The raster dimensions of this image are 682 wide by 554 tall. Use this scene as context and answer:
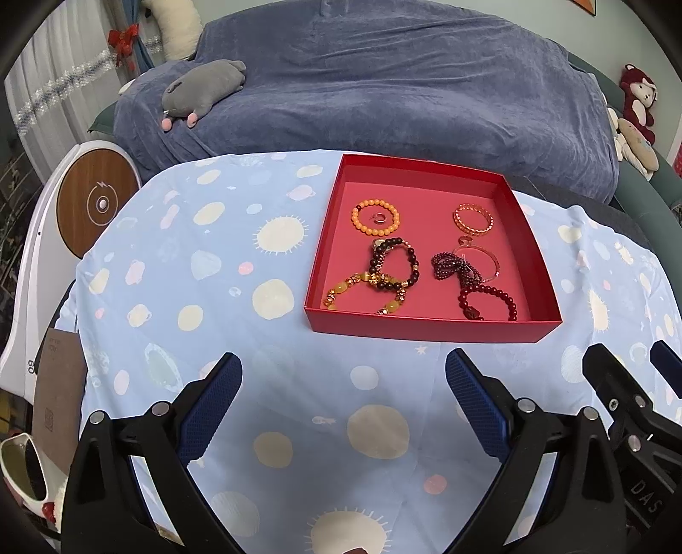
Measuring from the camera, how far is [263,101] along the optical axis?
0.78 meters

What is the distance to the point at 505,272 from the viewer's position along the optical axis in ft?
0.89

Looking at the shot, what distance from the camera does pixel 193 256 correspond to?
30.4 cm

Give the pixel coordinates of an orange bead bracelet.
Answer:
(375, 217)

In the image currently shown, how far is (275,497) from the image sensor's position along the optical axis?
0.503 feet

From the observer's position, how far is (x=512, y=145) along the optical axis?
69.1cm

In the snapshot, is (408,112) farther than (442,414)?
Yes

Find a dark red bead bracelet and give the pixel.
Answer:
(488, 301)

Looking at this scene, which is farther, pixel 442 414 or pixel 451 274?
pixel 451 274

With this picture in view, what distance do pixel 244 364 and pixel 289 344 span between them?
0.05 meters

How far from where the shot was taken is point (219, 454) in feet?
0.57

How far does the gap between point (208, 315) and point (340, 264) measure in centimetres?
15.6

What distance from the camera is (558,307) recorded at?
18.6 centimetres

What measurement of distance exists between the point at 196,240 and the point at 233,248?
6.9 centimetres

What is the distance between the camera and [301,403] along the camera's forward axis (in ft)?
0.67

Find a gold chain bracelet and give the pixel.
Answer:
(473, 220)

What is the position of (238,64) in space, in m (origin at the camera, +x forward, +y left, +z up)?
(0.855, 0.481, 0.991)

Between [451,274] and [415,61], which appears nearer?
[451,274]

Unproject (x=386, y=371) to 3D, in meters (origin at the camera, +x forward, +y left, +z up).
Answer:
(0.218, -0.040, -0.083)

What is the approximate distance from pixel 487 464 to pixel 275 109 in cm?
100.8

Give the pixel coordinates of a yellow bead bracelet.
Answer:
[362,294]

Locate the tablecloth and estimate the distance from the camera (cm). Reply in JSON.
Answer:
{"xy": [213, 298], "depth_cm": 26.7}
